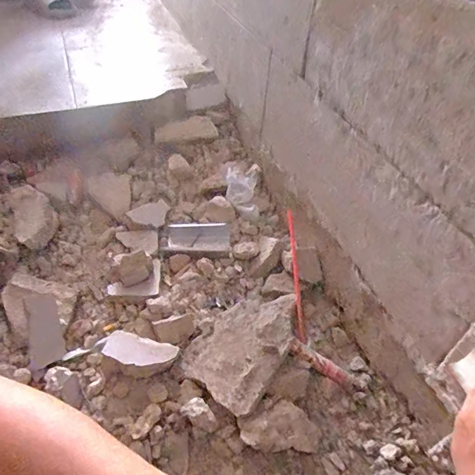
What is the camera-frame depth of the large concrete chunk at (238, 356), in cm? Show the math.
Edges: (292, 294), (211, 395)
Physical size across the line of sight ≈ 22.7 cm
Size in pixels = sqrt((292 - 211)^2 + (395 - 294)^2) = 129 px
Focal length ≈ 410 px
Depth = focal length * physical size / size in pixels = 410 * 22.7 / 129 = 72.1 cm
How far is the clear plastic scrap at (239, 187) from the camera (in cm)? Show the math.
Edges: (254, 164), (254, 220)
Physical size across the line of sight ≈ 13.4 cm
Size in pixels = 220 - 164 = 56 px
Depth = focal length * physical size / size in pixels = 410 * 13.4 / 56 = 98.1 cm
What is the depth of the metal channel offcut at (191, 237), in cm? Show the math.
Edges: (161, 239), (230, 239)
Physical size across the line of sight ≈ 15.6 cm
Size in pixels = 230 - 161 = 69 px
Depth = focal length * physical size / size in pixels = 410 * 15.6 / 69 = 92.7 cm
